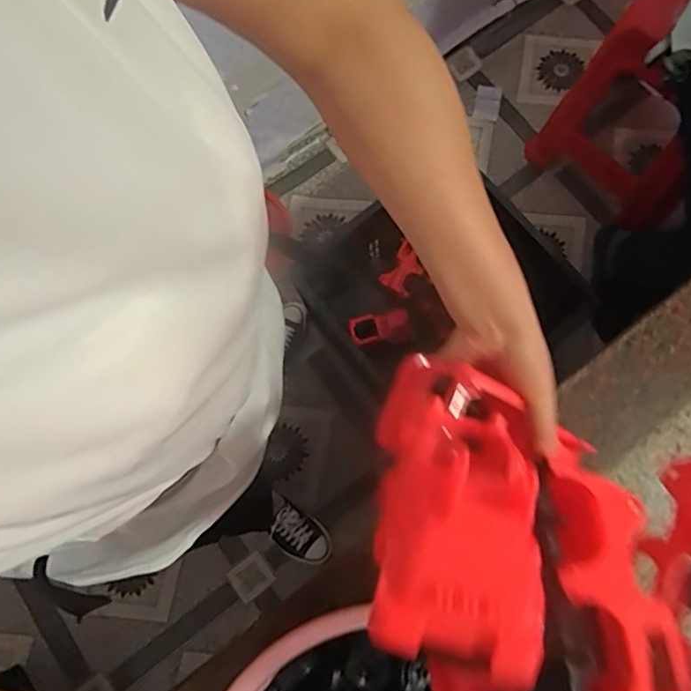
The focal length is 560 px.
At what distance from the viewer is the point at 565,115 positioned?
1372 millimetres

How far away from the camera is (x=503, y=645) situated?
24.8 cm

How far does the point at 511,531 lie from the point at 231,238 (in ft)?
0.590

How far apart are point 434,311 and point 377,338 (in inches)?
5.87

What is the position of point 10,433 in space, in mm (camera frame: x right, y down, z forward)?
(-99, 26, 173)

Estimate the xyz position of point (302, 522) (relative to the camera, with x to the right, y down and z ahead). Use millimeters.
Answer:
(-93, 396, 1271)

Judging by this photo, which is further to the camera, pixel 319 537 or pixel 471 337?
pixel 319 537

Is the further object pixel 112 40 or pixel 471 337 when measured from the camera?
pixel 471 337

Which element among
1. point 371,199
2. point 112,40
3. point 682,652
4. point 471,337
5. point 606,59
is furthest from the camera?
point 371,199

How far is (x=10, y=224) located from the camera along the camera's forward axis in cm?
16.0

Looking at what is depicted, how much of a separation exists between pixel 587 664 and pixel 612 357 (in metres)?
0.481

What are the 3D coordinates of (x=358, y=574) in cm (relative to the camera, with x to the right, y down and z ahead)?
(3.2, 53.3, 131.9)

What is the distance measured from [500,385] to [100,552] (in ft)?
1.045

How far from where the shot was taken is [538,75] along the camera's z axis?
1.570 m

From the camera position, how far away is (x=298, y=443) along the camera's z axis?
4.580 ft

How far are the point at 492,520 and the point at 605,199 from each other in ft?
4.517

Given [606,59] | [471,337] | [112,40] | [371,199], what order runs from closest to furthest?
[112,40]
[471,337]
[606,59]
[371,199]

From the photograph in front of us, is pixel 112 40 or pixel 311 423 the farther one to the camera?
pixel 311 423

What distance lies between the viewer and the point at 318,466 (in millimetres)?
1385

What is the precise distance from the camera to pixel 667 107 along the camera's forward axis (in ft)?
4.936

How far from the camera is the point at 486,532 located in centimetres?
25.1

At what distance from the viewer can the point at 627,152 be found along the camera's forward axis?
1481 millimetres

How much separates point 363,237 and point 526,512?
1228mm
